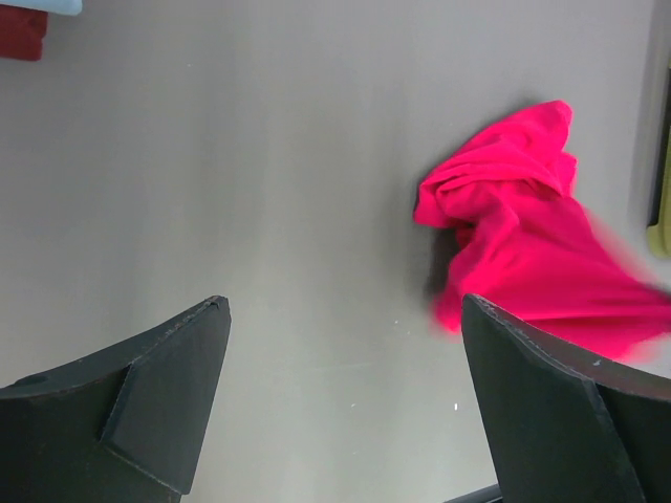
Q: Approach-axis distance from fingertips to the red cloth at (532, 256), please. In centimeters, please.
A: 17.5
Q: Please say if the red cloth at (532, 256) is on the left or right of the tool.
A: right
